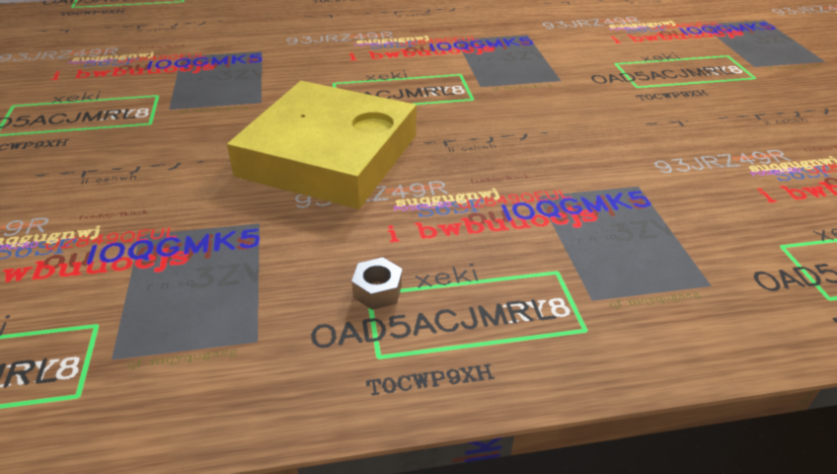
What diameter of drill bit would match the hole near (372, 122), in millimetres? 45
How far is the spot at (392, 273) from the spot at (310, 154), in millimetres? 175
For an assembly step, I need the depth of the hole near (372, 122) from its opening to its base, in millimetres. 8
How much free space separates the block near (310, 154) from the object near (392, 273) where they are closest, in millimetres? 98
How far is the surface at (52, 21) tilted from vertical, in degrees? 90
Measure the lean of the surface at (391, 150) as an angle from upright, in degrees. 0
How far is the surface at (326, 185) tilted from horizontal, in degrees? 90
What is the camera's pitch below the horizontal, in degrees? 40
